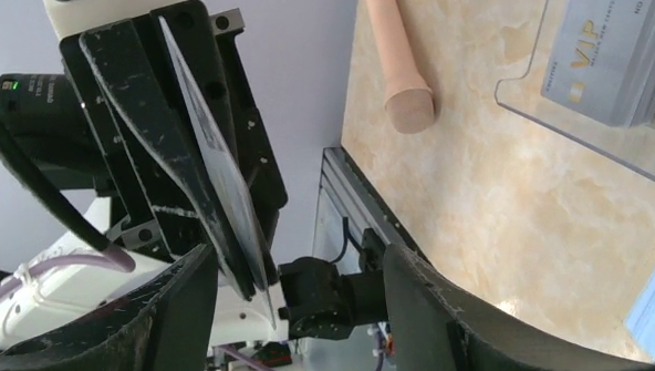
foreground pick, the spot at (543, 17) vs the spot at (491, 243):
spot at (543, 17)
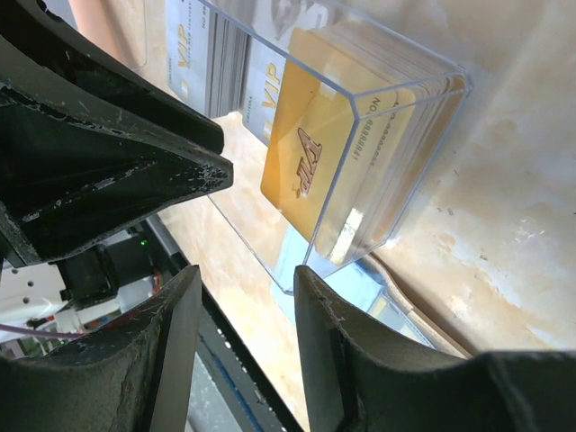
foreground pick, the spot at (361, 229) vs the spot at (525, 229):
spot at (525, 229)
